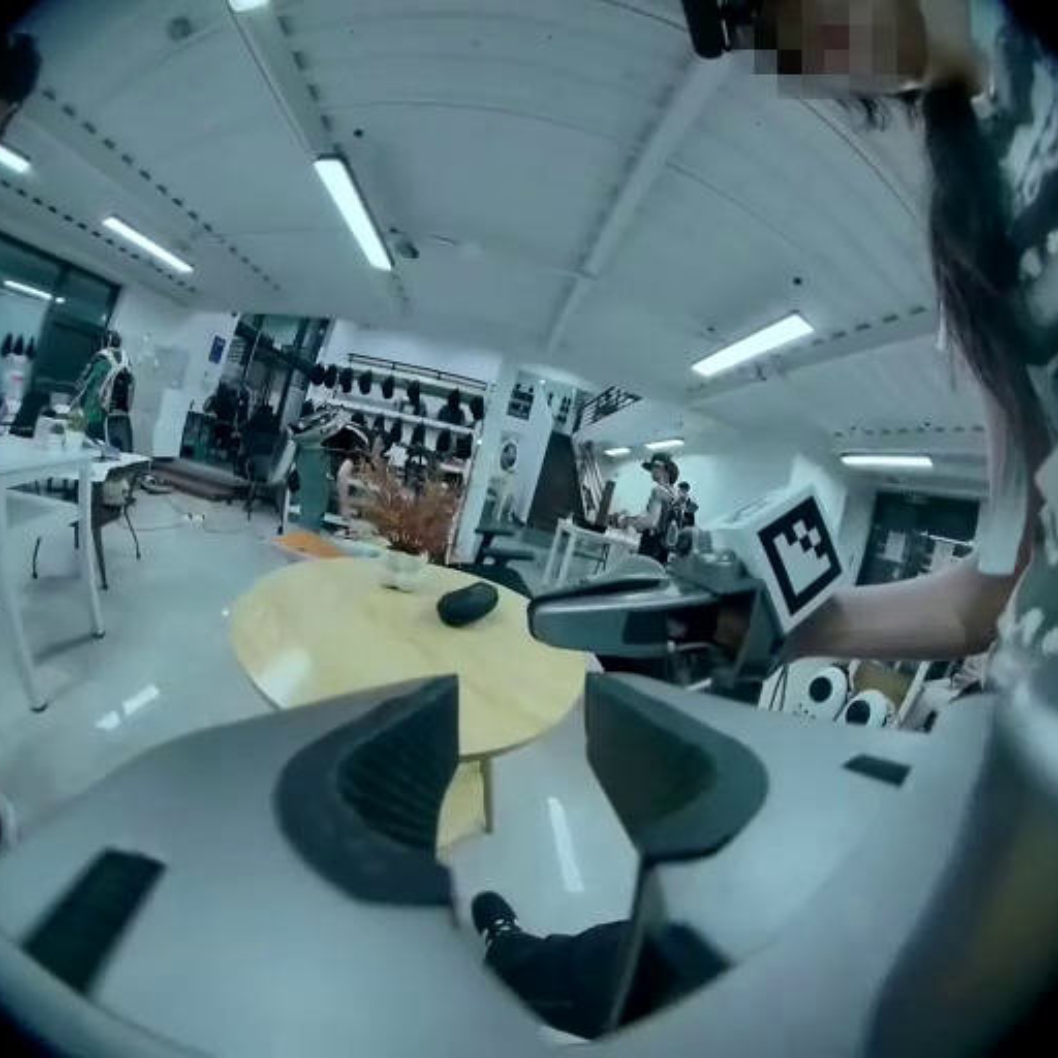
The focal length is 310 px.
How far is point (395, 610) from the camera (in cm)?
52.1
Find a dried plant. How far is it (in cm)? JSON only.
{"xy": [416, 515], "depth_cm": 56.4}
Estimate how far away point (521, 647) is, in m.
0.515
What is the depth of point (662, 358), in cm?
316.5
